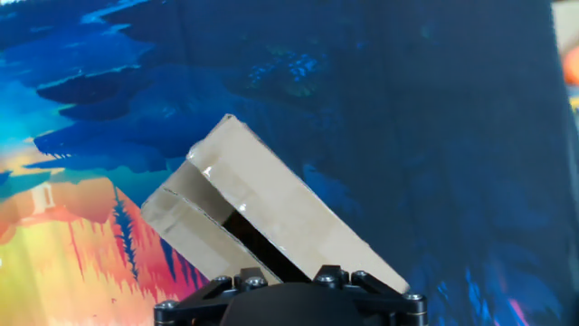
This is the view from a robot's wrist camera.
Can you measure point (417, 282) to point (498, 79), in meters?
0.260 m
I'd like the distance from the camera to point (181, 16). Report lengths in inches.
18.2 in
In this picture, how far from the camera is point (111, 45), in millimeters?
459 mm
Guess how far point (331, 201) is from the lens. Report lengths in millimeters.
483 mm
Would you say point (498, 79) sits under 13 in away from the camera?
No
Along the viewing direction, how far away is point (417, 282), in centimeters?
49.5 cm
